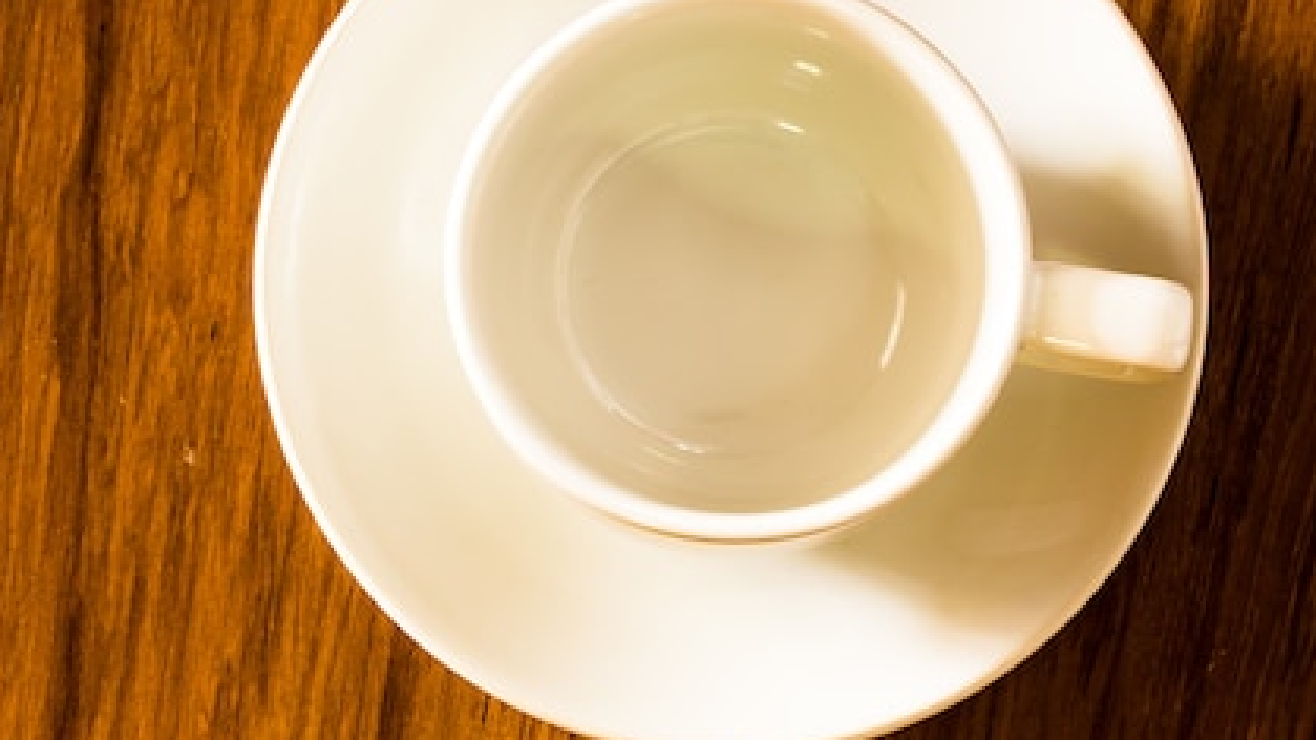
Q: Where along the depth axis is the empty coffee cup at [760, 259], counting from the camera?
A: 0.488 metres
Q: What's the depth of the cup handle at [1106, 322] in this frame?
A: 0.436 metres
Q: Depth of the cup rim at [996, 266] from the viewer?
A: 0.446 metres
Q: depth of the saucer rim at [281, 218]
A: 0.486 metres
